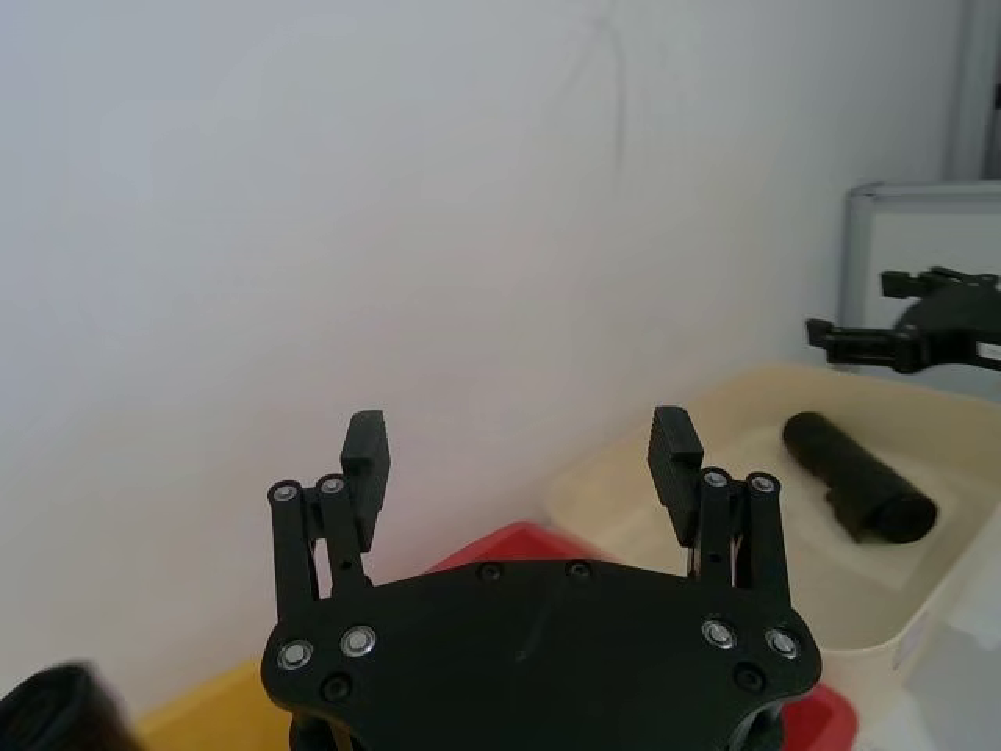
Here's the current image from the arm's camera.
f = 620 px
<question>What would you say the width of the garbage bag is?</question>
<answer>~2.4 in</answer>
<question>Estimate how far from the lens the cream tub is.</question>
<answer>~27.7 in</answer>
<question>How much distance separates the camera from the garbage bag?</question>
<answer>~21.5 in</answer>
